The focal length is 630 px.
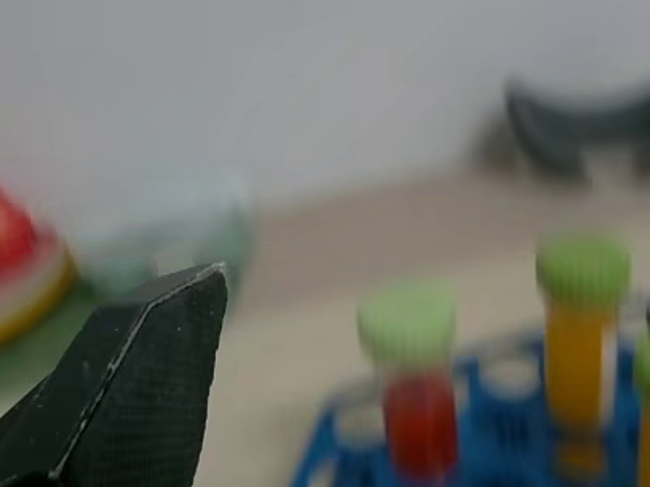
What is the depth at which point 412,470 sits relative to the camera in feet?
0.79

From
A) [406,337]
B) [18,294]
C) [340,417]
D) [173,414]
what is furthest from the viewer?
[18,294]

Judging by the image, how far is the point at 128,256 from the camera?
0.49 metres

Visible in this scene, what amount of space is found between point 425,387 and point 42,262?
0.39 m

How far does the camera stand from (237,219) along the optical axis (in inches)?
21.08

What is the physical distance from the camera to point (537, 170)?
0.54m

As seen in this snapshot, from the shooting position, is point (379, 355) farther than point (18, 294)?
No

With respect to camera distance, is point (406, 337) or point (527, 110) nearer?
point (406, 337)

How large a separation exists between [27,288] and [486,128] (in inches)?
16.42

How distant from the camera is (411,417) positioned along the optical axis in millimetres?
226

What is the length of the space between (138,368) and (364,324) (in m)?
0.14

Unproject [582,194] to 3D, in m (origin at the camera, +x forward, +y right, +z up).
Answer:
(0.522, 0.219, 0.042)

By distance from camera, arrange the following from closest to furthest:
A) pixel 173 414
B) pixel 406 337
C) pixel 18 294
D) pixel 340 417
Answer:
1. pixel 173 414
2. pixel 406 337
3. pixel 340 417
4. pixel 18 294

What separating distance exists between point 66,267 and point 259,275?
0.506ft

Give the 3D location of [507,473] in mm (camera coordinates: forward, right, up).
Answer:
(234, 69, -87)

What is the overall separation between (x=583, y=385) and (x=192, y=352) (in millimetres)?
191

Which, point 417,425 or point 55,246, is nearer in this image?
point 417,425

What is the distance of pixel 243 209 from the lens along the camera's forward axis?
597 mm

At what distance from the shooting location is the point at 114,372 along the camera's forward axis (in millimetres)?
67

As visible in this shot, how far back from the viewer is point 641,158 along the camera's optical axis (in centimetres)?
51.9

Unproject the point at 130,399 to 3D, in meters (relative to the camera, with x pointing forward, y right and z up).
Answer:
(0.069, -0.020, -0.017)

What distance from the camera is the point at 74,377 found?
6.7cm
